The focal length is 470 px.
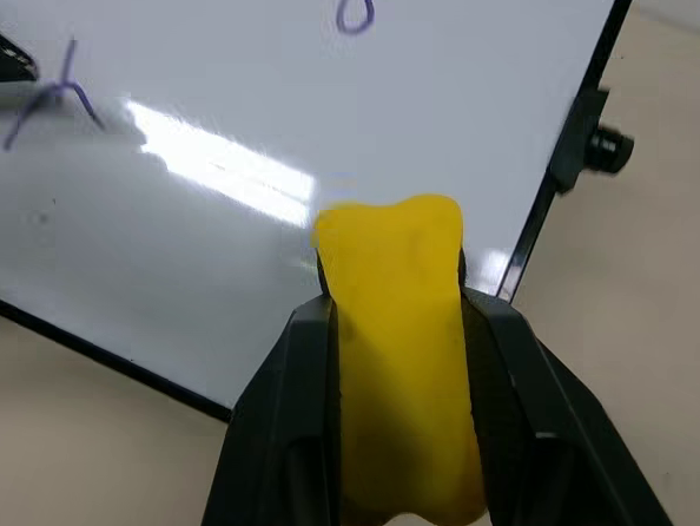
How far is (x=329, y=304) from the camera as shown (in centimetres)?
9.2

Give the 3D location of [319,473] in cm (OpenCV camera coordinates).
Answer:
(-0.4, 2.9, 6.4)

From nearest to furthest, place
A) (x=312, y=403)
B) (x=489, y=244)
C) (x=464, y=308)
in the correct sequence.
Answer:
(x=312, y=403) → (x=464, y=308) → (x=489, y=244)

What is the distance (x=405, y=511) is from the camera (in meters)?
0.082

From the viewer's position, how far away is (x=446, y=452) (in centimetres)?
8.5

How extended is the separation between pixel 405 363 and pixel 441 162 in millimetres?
74

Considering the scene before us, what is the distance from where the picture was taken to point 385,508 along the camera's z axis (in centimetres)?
8.3

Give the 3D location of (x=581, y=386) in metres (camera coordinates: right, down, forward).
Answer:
(0.035, 0.019, 0.070)

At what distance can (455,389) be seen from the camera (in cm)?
8.8

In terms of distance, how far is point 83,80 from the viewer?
0.479ft

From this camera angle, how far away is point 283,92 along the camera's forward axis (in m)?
0.144

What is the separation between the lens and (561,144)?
0.141m

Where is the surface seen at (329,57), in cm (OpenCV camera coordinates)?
(-0.6, -6.4, 14.6)

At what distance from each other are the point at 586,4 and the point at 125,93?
14.8 cm

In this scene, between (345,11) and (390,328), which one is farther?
(345,11)

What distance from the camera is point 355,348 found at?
91mm

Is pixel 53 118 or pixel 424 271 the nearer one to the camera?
pixel 424 271

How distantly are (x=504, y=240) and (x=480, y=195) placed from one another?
15 mm

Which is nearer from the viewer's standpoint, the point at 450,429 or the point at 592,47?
the point at 450,429

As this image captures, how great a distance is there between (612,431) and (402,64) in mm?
120

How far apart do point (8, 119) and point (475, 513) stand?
0.171m

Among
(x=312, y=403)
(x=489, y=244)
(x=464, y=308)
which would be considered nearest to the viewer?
(x=312, y=403)
